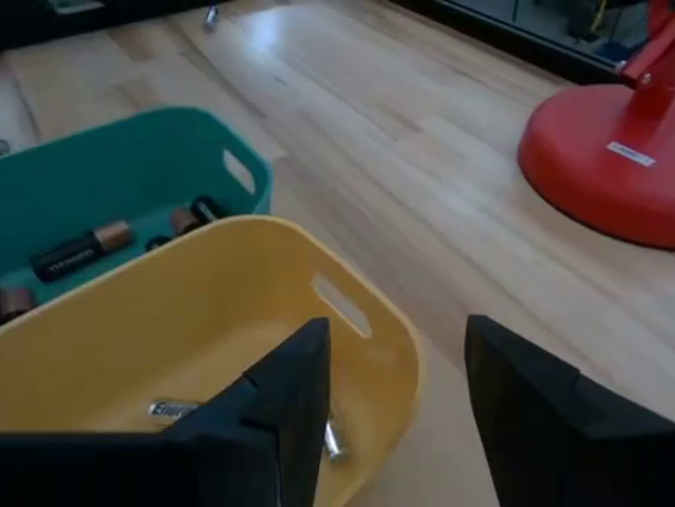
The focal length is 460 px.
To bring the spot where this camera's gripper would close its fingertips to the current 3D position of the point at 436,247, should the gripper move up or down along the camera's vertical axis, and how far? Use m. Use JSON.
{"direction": "up", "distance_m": 0.023}

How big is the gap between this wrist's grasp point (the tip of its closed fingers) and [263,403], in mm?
49

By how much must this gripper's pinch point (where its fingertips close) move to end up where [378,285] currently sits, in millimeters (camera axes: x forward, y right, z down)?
(126, 9, -3)

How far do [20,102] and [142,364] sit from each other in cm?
30.6

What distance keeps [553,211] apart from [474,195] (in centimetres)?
4.7

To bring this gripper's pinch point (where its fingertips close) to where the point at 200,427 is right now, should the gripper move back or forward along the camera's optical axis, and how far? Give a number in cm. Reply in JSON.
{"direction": "back", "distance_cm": 5.0}

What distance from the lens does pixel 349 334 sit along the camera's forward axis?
0.175 meters

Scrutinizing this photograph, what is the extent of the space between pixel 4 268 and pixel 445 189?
0.246 meters

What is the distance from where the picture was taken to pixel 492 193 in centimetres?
28.5

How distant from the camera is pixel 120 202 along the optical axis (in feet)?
0.827

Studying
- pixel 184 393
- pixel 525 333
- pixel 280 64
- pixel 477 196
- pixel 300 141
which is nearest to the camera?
pixel 184 393

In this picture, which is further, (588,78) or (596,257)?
(588,78)

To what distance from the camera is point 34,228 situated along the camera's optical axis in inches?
9.14

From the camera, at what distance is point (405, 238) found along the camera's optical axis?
0.845ft

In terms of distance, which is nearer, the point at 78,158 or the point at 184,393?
the point at 184,393

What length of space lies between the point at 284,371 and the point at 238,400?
0.037 feet

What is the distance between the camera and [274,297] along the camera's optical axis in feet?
0.660

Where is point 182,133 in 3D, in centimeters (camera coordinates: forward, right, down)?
(24.8, -8.4, -6.5)

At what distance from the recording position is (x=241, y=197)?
237 millimetres

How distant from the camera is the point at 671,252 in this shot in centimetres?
24.7

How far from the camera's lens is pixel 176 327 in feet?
0.607

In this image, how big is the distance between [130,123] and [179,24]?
30.1cm

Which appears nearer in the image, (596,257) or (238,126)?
(596,257)

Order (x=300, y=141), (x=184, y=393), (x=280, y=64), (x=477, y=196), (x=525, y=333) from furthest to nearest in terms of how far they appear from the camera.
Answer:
(x=280, y=64)
(x=300, y=141)
(x=477, y=196)
(x=525, y=333)
(x=184, y=393)

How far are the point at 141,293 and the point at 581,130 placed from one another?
0.268 m

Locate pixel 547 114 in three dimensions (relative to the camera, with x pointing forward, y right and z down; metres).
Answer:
(0.297, 0.138, -0.091)

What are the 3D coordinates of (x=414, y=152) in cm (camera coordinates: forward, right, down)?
(31.6, 5.3, -6.9)
